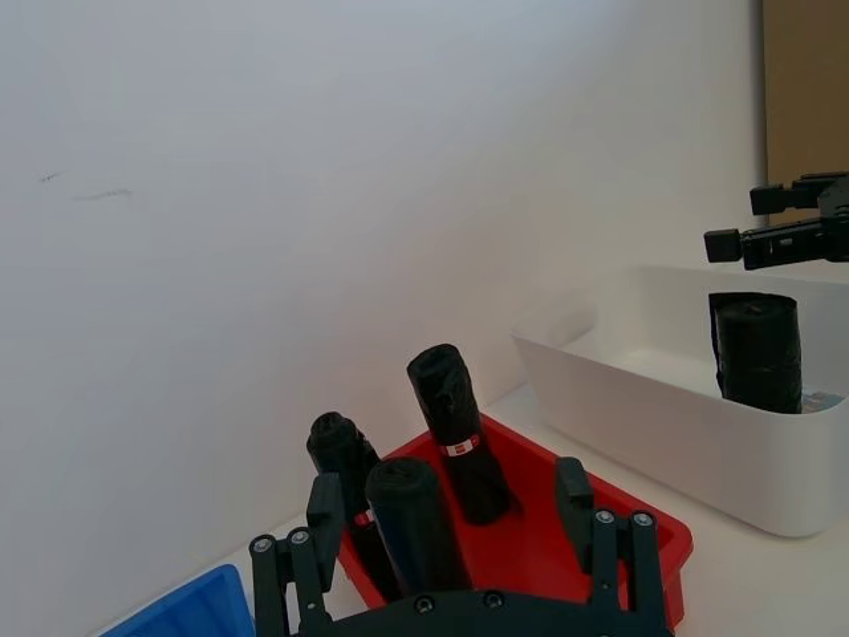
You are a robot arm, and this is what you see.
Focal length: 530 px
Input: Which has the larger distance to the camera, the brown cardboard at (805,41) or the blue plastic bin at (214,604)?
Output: The brown cardboard.
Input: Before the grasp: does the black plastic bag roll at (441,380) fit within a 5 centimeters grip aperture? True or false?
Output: True.
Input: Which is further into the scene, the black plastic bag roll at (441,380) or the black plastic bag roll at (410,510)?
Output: The black plastic bag roll at (441,380).
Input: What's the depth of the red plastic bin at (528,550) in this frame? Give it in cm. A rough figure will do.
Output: 42 centimeters.
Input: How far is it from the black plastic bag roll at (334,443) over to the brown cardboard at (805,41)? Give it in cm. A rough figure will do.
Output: 81 centimeters.
